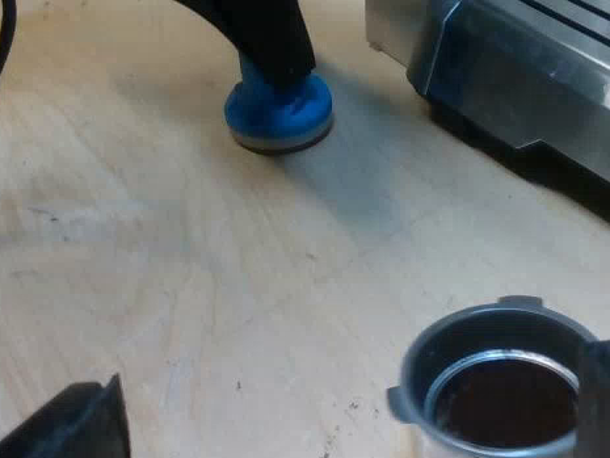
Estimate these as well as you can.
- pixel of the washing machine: washing machine not visible
- espresso machine in frame: true
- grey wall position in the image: can't see any grey wall
